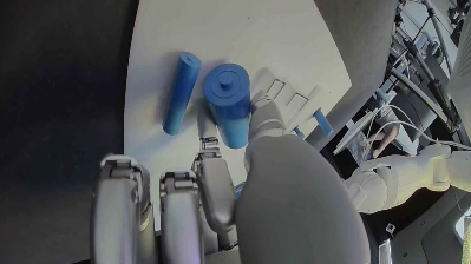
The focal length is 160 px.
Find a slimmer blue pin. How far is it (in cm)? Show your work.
Pixel: (181, 91)
Endpoints: (170, 134), (191, 55)
Size in pixels = √((191 - 170)² + (134 - 55)²) = 82 px
Physical size ≈ 4.9 cm
Depth = focal length · physical size / size in pixels = 160 · 4.9 / 82 = 9.6 cm
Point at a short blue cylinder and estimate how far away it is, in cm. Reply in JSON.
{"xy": [230, 99], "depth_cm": 10.4}
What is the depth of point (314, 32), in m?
0.129
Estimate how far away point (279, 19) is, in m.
0.102
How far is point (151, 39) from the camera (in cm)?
7.0
